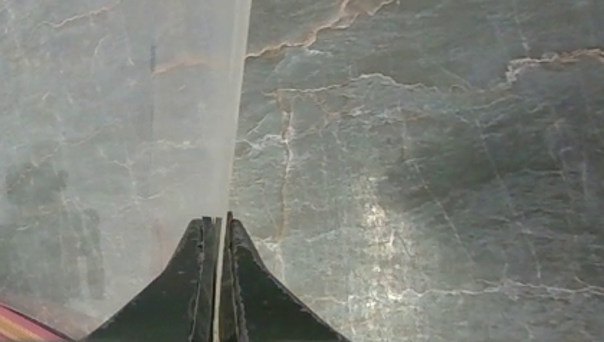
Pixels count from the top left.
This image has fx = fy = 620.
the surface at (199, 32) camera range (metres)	0.211
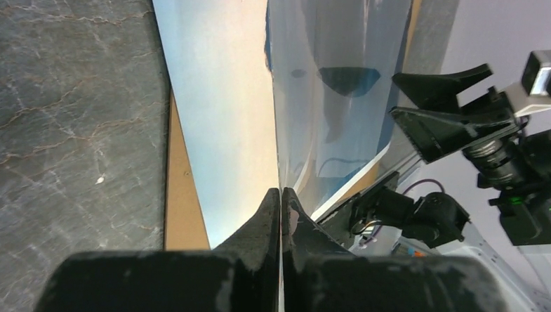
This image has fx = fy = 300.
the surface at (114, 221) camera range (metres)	0.191
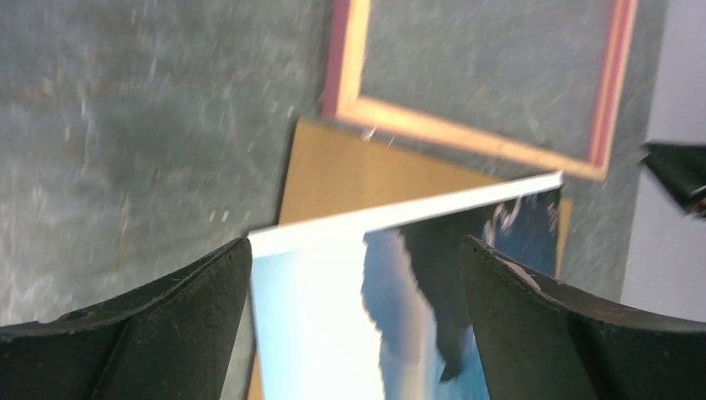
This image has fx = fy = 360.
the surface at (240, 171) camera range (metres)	0.217
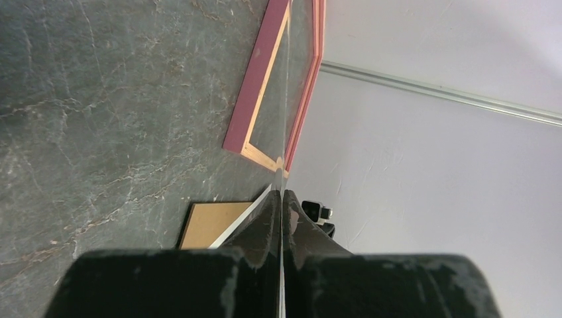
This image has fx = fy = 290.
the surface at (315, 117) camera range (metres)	0.933
